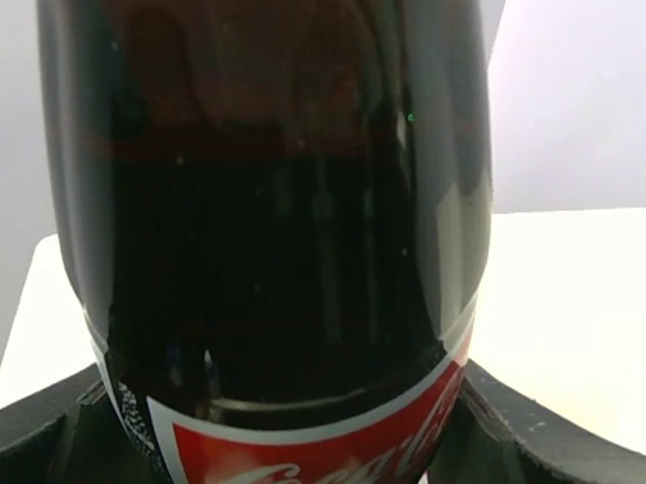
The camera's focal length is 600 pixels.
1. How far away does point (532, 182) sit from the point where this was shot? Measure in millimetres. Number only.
639
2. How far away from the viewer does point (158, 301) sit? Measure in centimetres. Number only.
7.4
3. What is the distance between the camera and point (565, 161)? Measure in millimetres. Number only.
599
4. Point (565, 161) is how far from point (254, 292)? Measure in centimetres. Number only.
59.0
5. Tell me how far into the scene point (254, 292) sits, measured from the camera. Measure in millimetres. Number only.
73
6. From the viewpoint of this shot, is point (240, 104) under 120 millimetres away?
Yes.
